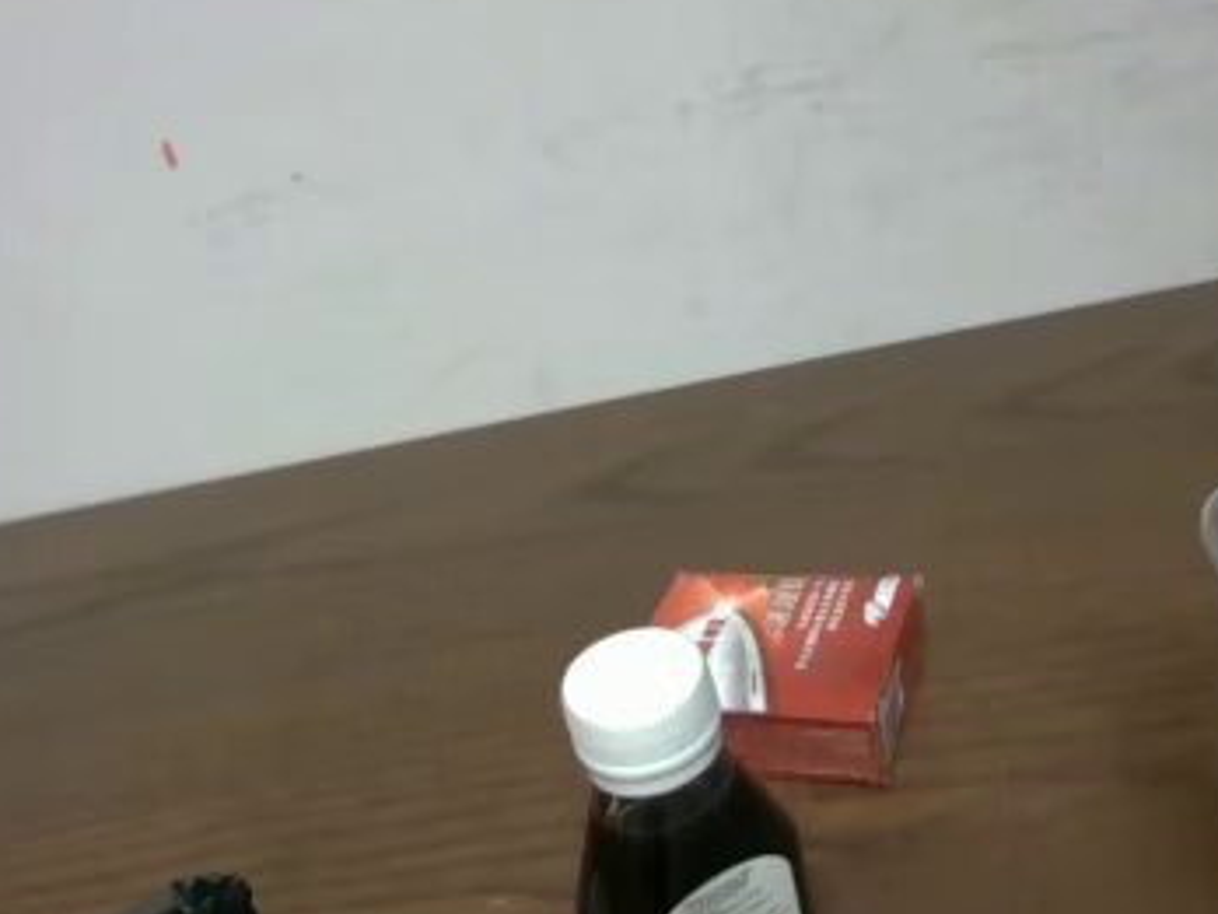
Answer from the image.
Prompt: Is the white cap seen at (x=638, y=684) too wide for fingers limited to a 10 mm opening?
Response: yes

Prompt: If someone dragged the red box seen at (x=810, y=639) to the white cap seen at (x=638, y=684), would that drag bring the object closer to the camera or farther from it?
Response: closer

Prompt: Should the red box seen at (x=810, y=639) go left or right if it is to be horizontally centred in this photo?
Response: left

